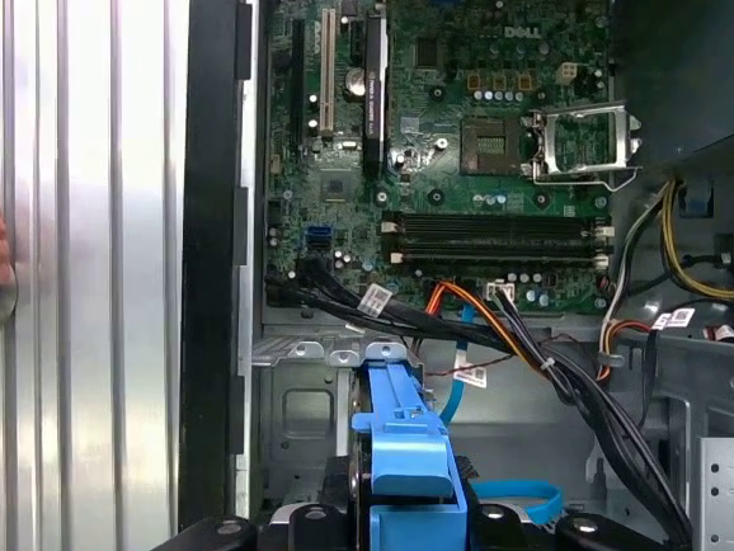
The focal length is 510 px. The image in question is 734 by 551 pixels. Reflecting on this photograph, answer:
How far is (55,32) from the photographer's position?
373 mm

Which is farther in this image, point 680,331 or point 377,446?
point 680,331

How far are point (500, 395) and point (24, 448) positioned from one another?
0.354m

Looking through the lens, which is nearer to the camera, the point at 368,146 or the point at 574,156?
the point at 368,146

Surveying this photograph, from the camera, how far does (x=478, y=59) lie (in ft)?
1.192

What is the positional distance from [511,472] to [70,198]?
38.4 centimetres

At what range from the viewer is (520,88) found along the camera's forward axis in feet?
1.168

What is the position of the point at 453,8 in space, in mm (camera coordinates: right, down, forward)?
(63, -192, 365)

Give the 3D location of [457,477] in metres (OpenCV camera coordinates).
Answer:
(0.021, 0.048, 0.117)

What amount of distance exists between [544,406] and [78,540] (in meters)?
0.358

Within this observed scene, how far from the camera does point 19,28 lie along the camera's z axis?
37.3 centimetres

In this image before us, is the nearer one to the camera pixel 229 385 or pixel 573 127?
pixel 229 385

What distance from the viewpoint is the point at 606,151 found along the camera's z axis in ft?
1.180

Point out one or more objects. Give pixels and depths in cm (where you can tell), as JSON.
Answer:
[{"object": "blue carrier", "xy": [404, 446], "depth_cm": 11.7}, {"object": "loose blue cable", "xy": [518, 490]}, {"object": "grey cage", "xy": [302, 408], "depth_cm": 36.4}]

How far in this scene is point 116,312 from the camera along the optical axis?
1.210 ft

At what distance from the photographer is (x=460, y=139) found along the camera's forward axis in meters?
0.361

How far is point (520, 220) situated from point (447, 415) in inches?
5.72

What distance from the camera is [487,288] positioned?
1.095 feet
